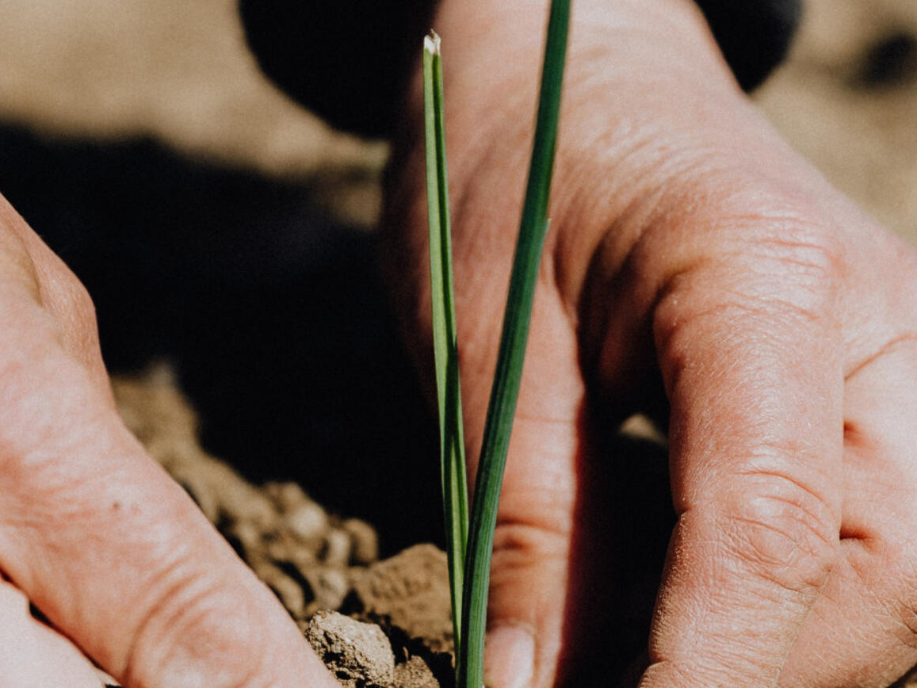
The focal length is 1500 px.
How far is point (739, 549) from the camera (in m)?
0.210
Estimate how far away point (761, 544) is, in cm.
21.0
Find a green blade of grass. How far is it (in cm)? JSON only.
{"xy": [446, 330], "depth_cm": 20.5}
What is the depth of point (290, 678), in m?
0.189
